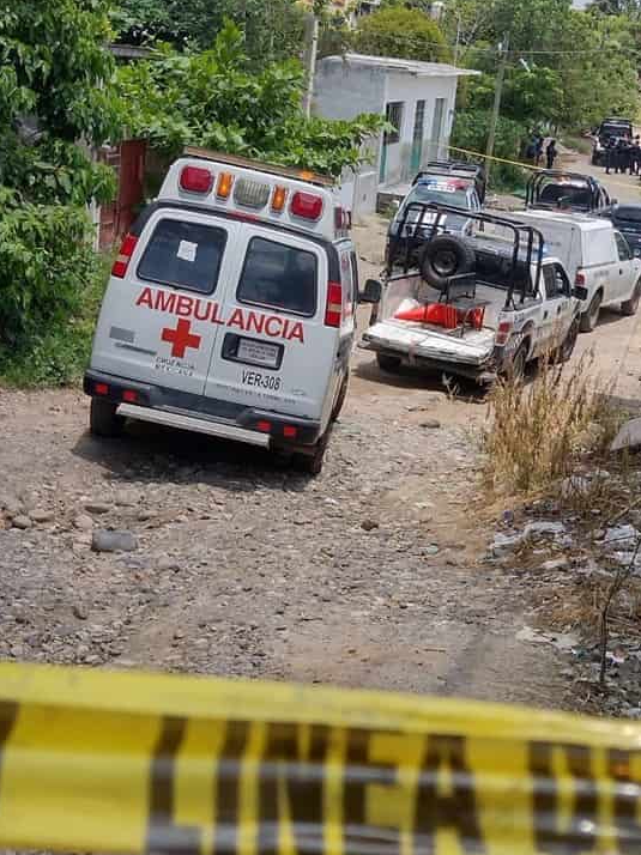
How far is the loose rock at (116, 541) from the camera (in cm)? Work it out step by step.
Edge pixels: (90, 541), (137, 541)
Real size ≈ 29.6 cm
Size in pixels = 137 - 90 = 47 px
Focal length ≈ 1320 px
Depth = focal length * real size / size in pixels = 1320 * 29.6 / 47 = 831.3 cm
